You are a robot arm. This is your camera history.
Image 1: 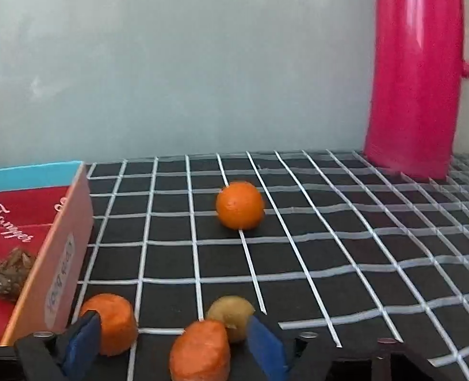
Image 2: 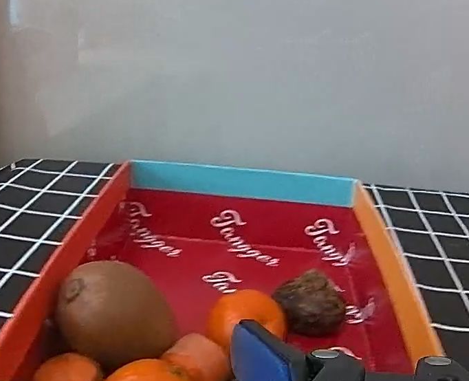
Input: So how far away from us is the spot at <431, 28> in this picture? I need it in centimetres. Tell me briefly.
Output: 50.1 cm, roughly.
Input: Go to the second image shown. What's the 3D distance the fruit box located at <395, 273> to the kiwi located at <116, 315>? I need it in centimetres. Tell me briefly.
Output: The distance is about 13.8 cm.
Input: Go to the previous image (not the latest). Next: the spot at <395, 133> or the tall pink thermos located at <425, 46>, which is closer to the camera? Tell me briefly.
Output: The tall pink thermos located at <425, 46> is closest.
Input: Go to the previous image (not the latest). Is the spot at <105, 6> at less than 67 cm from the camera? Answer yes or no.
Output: yes
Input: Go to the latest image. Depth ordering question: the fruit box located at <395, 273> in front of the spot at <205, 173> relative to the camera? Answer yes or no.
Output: yes
